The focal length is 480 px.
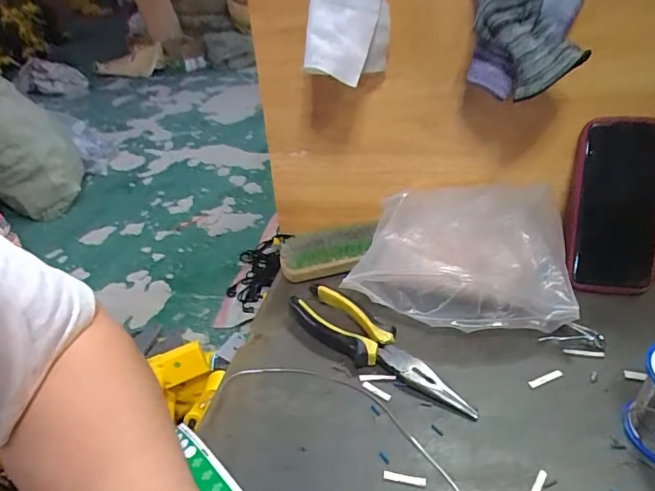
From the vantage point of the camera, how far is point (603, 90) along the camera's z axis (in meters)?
0.460

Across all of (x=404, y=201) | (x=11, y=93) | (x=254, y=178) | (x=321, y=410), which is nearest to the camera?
(x=321, y=410)

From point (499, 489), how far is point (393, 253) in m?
0.214

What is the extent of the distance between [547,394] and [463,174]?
0.248m

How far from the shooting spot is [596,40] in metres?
0.441

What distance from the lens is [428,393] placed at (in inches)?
15.08

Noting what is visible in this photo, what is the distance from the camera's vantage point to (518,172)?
50.9 centimetres

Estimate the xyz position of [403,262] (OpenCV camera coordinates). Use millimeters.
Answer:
(71, 15, 437)

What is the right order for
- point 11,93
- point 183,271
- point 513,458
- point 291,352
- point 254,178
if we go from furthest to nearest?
point 254,178, point 11,93, point 183,271, point 291,352, point 513,458

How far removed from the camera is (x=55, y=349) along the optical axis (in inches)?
10.98

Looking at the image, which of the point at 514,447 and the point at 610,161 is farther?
the point at 610,161

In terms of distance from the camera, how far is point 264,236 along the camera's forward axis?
1.975 meters

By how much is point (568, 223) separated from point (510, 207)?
7.1 centimetres

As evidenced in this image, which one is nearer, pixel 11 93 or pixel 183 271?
pixel 183 271

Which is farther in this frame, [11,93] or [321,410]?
[11,93]

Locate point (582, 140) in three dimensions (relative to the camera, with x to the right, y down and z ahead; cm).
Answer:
(26.3, -10.9, 47.9)

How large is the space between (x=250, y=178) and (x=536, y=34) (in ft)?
8.500

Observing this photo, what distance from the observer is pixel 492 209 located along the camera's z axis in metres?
0.476

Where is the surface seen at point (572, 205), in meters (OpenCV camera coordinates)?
(0.260, -0.043, 0.492)

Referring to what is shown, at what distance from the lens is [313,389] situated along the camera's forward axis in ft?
1.305

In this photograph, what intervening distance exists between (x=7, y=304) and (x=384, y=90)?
384mm

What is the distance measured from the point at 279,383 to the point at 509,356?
0.200 meters

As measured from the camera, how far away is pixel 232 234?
2278 mm
